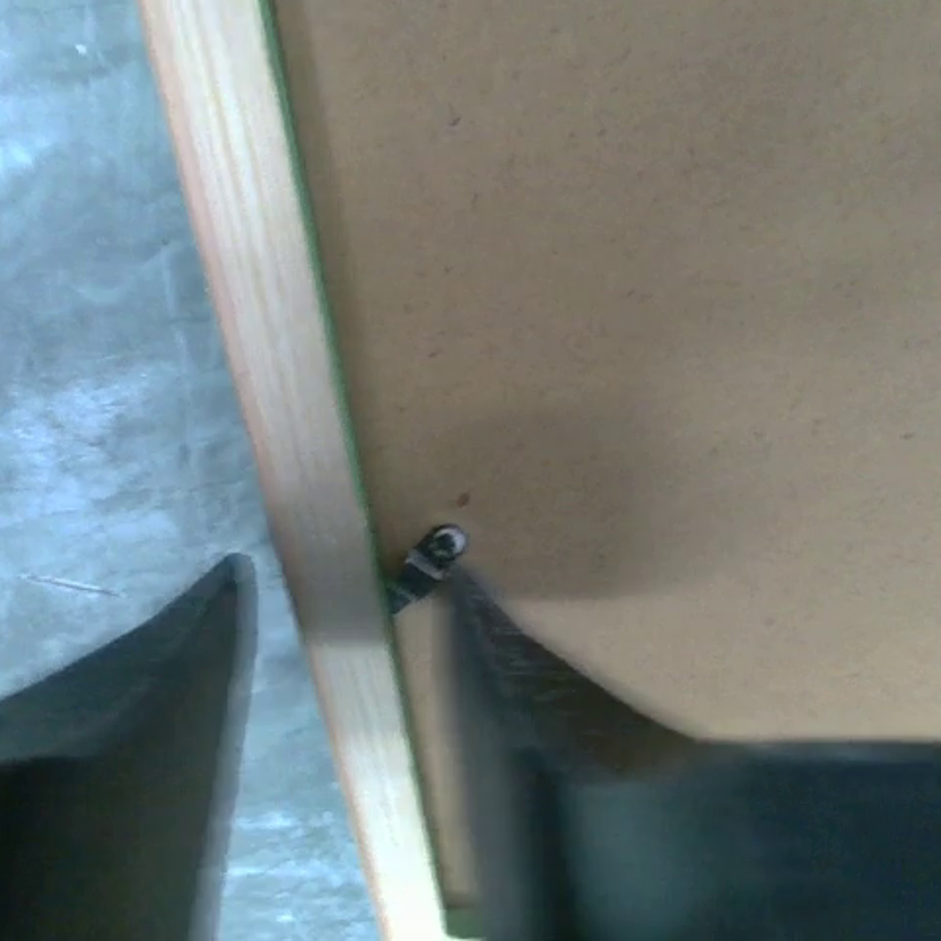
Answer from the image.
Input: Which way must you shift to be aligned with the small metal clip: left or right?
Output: Right
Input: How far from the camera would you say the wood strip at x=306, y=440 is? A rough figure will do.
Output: 126mm
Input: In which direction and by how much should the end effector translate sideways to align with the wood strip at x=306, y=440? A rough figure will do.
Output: 5mm left
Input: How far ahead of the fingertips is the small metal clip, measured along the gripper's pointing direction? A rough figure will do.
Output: 6mm
